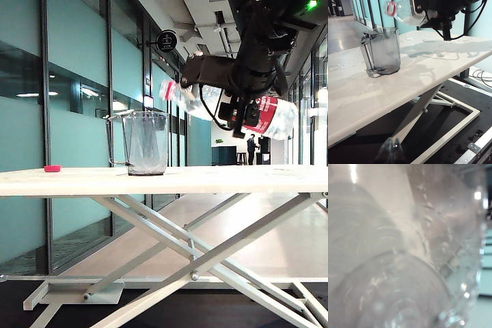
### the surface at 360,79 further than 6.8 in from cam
yes

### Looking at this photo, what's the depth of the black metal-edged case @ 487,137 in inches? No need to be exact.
24 in

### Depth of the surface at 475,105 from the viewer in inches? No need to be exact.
30 in

